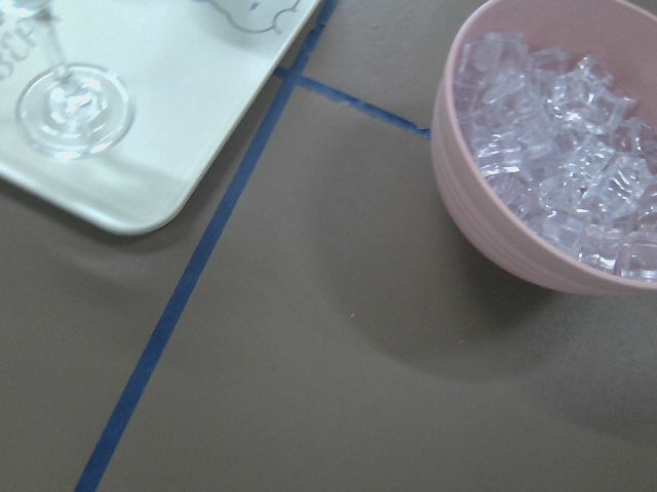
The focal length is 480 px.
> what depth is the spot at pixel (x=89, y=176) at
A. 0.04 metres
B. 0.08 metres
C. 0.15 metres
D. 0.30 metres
D
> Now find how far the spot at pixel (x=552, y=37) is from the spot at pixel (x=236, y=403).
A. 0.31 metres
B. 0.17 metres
A
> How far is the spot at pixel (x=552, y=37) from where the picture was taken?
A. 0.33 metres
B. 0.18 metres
A
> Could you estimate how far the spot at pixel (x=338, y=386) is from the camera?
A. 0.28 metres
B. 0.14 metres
A
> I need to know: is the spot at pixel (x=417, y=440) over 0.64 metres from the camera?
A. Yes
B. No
B
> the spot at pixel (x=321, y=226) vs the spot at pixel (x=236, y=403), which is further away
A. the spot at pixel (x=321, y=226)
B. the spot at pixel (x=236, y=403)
A
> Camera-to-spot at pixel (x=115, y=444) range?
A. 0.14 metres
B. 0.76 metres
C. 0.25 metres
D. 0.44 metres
C
